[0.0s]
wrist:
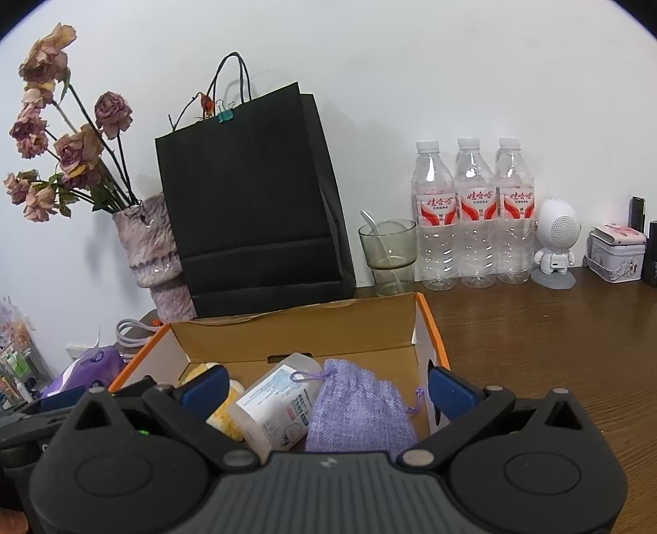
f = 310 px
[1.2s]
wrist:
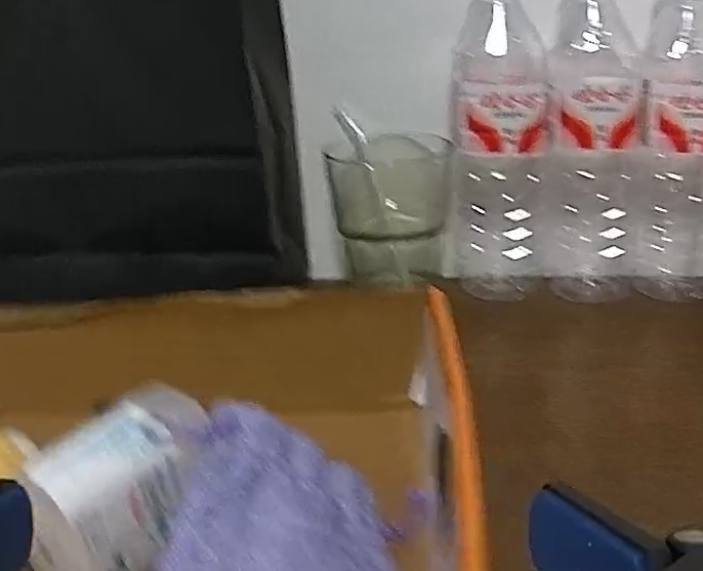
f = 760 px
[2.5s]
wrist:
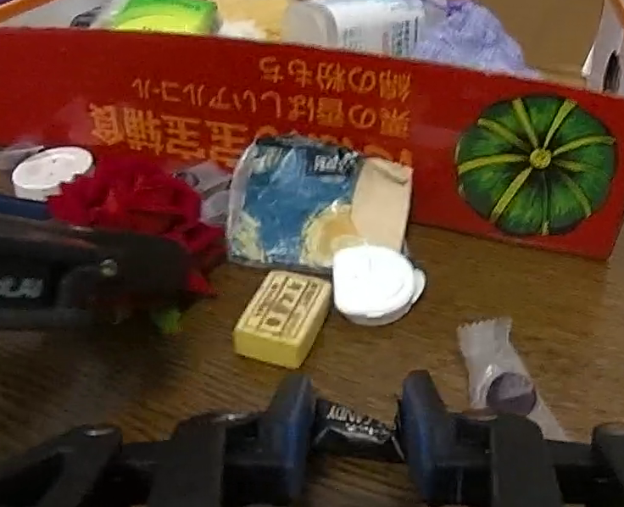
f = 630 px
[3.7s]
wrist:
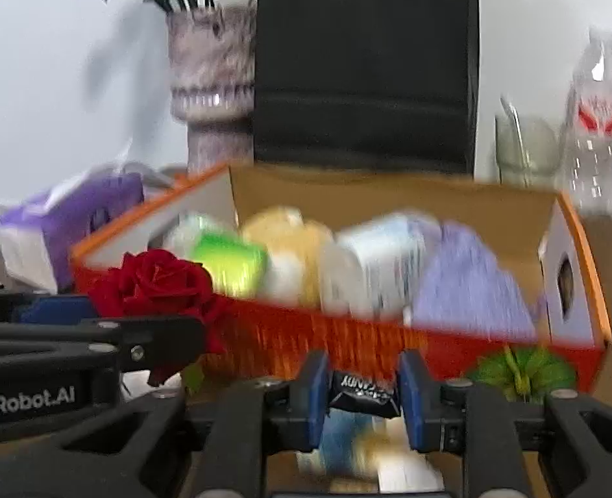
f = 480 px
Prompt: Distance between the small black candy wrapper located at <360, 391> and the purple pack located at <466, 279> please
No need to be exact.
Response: 7 inches

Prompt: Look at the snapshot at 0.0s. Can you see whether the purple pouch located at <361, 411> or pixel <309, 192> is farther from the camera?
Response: Pixel <309, 192>

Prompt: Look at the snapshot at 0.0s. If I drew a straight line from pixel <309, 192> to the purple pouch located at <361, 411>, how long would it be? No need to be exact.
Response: 10 inches

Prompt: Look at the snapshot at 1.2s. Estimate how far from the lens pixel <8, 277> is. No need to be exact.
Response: 19 inches

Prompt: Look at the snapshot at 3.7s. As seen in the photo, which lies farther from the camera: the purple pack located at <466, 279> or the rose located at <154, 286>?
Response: The purple pack

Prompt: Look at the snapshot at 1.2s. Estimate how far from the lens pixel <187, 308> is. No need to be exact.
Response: 15 inches

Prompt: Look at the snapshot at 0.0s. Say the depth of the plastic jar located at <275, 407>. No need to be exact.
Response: 9 inches

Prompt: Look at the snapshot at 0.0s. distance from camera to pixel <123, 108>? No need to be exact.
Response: 11 inches

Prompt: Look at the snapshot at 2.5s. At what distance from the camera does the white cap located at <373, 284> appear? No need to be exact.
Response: 8 inches

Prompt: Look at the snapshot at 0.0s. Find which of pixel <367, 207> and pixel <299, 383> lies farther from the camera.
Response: Pixel <367, 207>

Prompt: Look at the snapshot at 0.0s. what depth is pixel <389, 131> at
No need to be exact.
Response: 16 inches

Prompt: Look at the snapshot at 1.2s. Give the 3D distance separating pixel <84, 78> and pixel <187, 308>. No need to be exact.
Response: 6 inches

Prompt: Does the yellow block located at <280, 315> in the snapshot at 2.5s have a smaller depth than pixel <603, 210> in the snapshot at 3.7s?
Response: Yes

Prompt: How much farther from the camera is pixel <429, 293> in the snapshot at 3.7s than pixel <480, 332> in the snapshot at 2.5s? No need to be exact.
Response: 3 inches

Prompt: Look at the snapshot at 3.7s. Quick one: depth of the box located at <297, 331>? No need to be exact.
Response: 10 inches

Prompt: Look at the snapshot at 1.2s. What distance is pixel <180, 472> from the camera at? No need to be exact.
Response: 11 inches

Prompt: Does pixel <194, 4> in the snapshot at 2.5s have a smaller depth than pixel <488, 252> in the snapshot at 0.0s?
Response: Yes

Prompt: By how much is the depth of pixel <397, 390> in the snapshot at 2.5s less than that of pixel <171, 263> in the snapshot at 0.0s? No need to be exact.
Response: 11 inches

